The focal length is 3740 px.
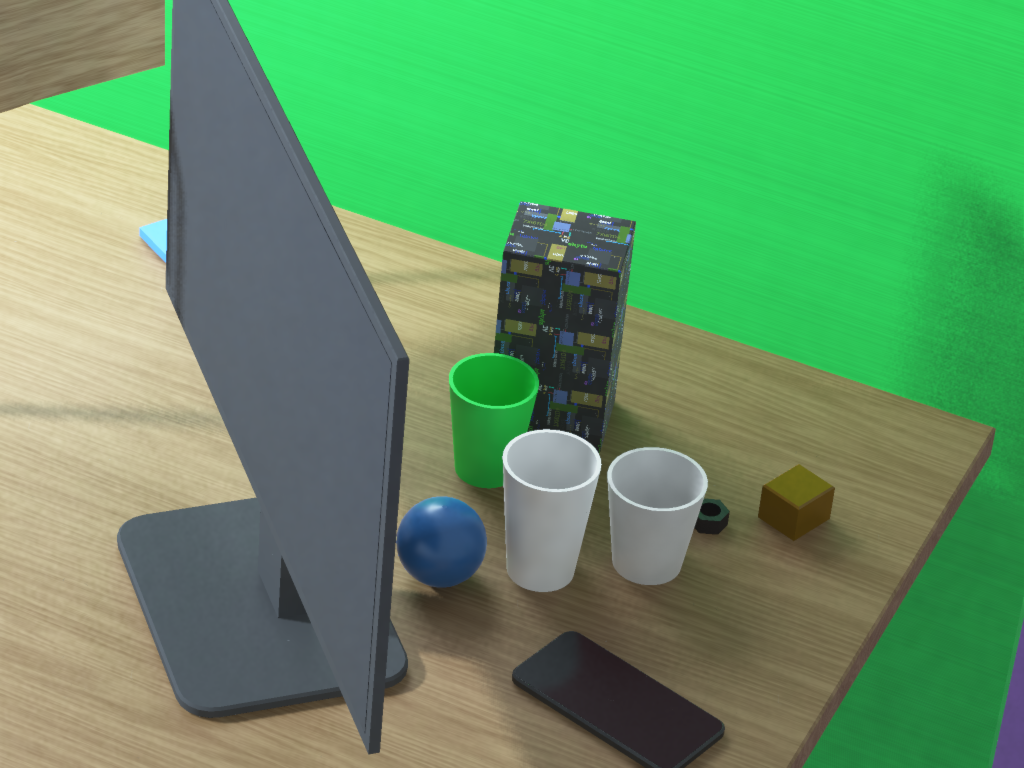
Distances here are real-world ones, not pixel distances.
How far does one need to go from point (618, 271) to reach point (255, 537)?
0.335 metres

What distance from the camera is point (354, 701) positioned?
248.2 centimetres

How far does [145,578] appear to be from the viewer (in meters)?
2.723

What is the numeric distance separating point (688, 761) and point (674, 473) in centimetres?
25.4

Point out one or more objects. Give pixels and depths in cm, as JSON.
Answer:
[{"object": "phone", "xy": [618, 702], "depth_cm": 265.9}, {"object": "monitor", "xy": [280, 407], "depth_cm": 256.3}]

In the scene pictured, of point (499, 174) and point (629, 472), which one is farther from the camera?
point (499, 174)

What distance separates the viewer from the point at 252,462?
8.742ft

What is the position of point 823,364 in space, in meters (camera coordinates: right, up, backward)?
(0.271, 0.017, -3.261)

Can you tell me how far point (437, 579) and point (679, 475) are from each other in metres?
0.201

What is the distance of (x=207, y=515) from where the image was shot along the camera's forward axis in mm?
2785

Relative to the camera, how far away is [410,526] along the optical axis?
2.723 meters

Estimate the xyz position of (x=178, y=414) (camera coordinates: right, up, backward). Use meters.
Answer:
(-0.258, -0.024, -2.893)

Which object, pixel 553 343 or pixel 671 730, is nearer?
pixel 671 730

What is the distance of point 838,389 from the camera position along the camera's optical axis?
298.3cm

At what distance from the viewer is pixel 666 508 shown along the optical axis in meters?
2.721

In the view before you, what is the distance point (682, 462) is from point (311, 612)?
0.351 metres

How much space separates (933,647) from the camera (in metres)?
3.381

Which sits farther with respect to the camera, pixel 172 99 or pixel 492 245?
pixel 492 245
